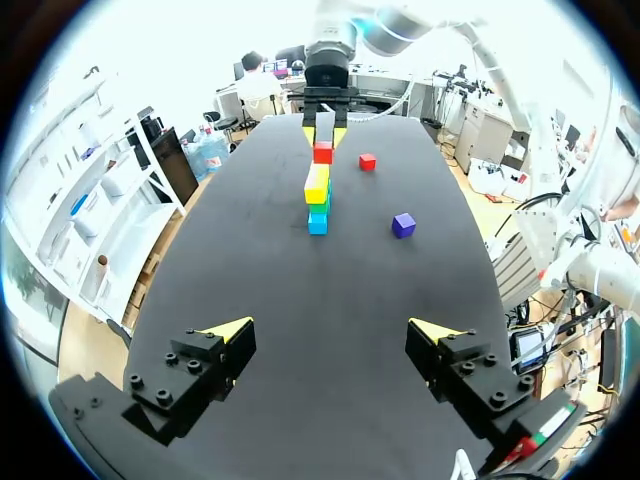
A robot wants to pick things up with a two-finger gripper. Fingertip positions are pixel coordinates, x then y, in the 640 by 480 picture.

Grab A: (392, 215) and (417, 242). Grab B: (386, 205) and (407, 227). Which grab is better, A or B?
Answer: A

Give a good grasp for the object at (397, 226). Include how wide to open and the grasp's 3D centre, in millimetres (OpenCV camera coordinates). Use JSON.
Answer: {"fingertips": [[389, 225], [416, 233]], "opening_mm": 53, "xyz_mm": [134, -29, 371]}

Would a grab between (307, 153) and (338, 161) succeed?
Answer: Yes

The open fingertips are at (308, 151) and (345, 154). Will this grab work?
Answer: Yes

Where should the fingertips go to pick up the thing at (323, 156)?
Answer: [[305, 158], [341, 155]]

